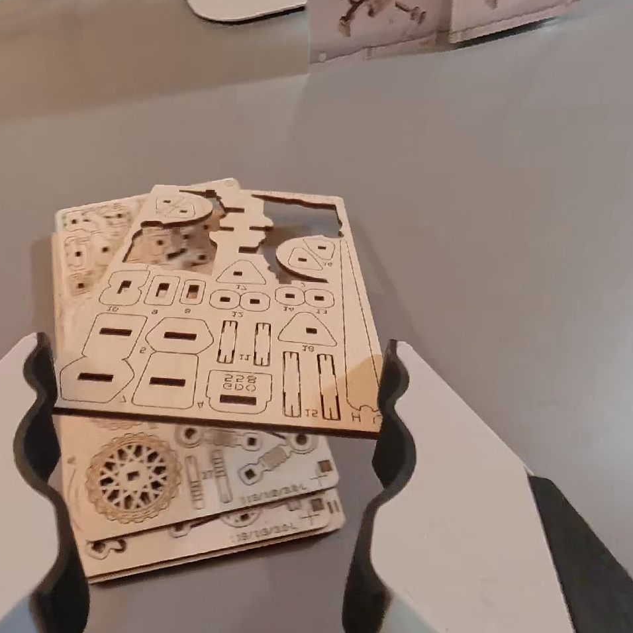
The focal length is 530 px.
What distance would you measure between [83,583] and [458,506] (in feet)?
0.193

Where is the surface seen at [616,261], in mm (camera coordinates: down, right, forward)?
(-21, 130, 275)

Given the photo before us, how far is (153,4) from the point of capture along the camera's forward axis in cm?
40.0

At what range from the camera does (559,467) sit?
0.209 m

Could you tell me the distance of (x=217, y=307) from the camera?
166mm

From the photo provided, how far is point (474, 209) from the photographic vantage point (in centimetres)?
29.1

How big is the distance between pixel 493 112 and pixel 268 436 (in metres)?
0.242

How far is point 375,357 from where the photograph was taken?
15.9 centimetres

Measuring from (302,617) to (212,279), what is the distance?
0.379 feet

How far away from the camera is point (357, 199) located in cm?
28.9

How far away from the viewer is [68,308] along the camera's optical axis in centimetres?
21.5

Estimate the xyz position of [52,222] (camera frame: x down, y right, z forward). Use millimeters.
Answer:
(-47, -137, 264)

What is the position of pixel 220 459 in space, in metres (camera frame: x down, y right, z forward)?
(0.052, -0.035, 0.183)

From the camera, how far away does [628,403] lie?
0.750 ft

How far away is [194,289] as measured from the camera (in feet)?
0.567
